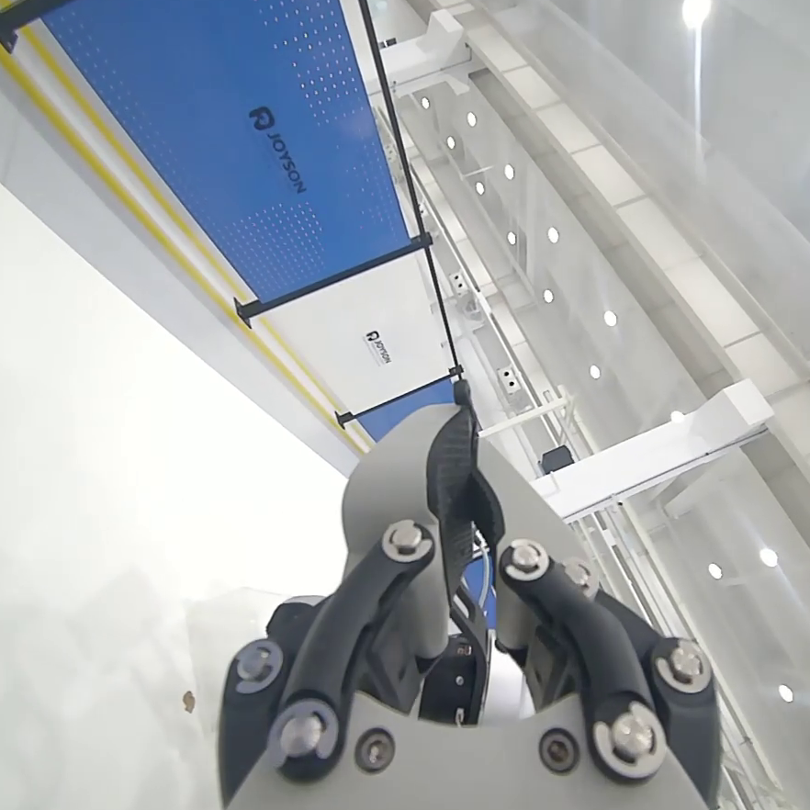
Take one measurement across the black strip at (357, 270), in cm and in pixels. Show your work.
True size ≈ 118.3 cm
Edges: (238, 313), (430, 245)
Size in pixels = √((430 − 238)² + (313 − 245)²) = 204 px
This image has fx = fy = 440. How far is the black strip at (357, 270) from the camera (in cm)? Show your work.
Distance = focal length × true size / size in pixels = 440 × 118.3 / 204 = 255.2 cm
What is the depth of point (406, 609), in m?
0.09
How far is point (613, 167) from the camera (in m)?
4.59
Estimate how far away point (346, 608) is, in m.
0.08
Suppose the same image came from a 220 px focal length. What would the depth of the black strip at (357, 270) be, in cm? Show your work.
Distance = focal length × true size / size in pixels = 220 × 118.3 / 204 = 127.6 cm
